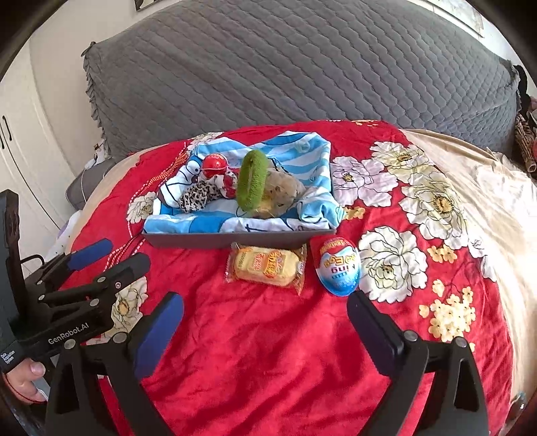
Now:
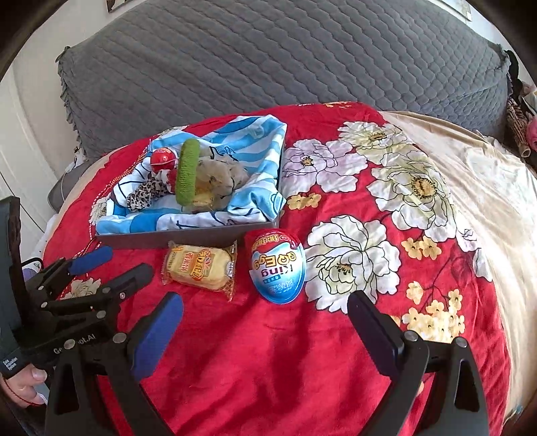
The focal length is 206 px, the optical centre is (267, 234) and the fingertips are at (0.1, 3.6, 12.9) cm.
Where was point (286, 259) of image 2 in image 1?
[350, 259]
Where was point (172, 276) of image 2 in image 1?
[238, 275]
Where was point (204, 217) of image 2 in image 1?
[276, 222]
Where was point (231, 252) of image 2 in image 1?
[299, 253]
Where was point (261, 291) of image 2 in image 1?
[326, 286]
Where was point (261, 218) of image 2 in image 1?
[327, 226]
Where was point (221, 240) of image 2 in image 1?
[286, 243]
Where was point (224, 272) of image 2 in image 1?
[296, 270]
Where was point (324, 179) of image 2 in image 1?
[364, 194]
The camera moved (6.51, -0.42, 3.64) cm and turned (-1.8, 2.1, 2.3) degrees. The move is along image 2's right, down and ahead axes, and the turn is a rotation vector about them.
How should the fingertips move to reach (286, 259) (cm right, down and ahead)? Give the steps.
Match in image 1: (350, 259)
Lens distortion: too large to triangulate
Estimated depth ≈ 17.1 cm
Right of the camera = (x - centre x) * depth / focal length = (286 - 267) * 17.1 / 206 = 1.6 cm
Down from the camera = (y - centre y) * depth / focal length = (259 - 234) * 17.1 / 206 = 2.1 cm
Offset = (right, down, depth) - fingertips = (1.6, 2.1, 17.1) - (0.1, 3.6, 12.9) = (1.5, -1.5, 4.2) cm
If I closed now, would that point be between the fingertips? no
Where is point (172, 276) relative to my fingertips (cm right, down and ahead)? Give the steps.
Match in image 1: (238, 275)
Lens distortion: too large to triangulate
Estimated depth ≈ 20.8 cm
Right of the camera ≈ -10.5 cm
Down from the camera ≈ 4.7 cm
Offset = (right, down, depth) - fingertips = (-10.5, 4.7, 20.8) - (0.1, 3.6, 12.9) = (-10.6, 1.1, 7.9) cm
If I closed now, would that point be between the fingertips? no
